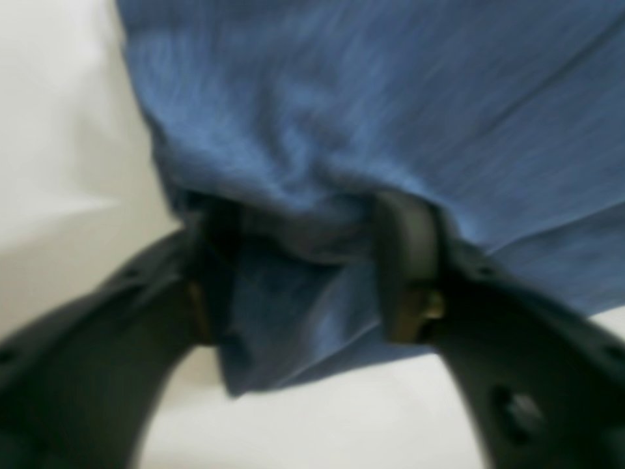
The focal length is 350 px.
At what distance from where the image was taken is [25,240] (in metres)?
0.142

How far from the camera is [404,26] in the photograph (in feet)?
0.341

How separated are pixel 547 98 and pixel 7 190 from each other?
0.630 feet

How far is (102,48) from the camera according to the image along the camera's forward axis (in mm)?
120

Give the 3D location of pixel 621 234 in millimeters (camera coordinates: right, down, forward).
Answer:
(105, 0, 118)

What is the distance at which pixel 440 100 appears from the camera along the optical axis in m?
0.107

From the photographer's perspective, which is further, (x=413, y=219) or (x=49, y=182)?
(x=49, y=182)

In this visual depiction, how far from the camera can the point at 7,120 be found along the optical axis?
12.9 cm

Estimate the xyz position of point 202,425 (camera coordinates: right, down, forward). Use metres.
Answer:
(-0.052, 0.090, 0.166)

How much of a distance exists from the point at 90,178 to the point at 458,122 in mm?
131

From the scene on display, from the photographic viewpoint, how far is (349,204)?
0.106 metres

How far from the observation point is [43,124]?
0.128 m

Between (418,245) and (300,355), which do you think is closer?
(418,245)

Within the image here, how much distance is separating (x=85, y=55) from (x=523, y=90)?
0.142 metres

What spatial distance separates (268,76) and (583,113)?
0.095 m

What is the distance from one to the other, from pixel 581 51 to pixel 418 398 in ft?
0.470

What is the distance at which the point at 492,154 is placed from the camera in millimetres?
107

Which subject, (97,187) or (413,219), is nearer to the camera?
(413,219)

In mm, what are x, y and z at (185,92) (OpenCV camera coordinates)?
(-38, -43, 108)

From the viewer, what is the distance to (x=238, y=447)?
0.556 feet

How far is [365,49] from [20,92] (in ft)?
0.398
